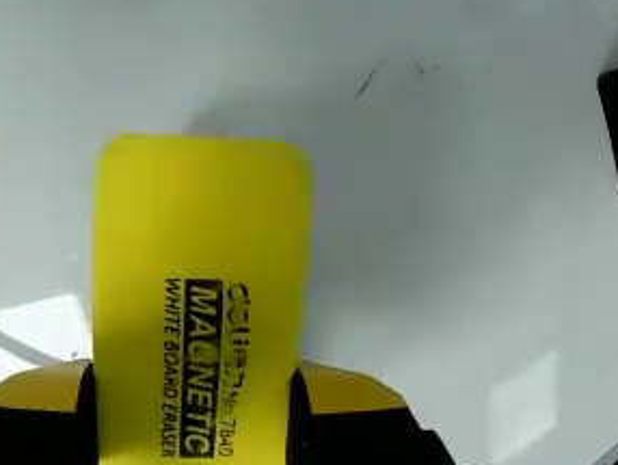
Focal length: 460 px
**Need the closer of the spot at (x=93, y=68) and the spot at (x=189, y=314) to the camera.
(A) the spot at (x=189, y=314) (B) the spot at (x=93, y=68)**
(A)

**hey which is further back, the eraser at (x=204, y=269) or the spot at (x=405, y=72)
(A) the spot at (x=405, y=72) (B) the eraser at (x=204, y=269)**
(A)

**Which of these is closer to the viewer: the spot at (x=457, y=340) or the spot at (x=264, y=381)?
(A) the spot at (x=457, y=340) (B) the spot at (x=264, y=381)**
(B)

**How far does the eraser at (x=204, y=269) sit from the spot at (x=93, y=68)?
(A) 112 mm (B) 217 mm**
(A)

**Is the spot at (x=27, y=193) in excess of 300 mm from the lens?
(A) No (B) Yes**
(A)

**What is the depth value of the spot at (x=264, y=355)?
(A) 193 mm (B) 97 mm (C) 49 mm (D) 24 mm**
(B)

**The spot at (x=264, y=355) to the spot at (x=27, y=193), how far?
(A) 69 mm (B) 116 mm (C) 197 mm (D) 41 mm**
(B)

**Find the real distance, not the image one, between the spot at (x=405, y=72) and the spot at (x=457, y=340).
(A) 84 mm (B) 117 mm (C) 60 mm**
(B)

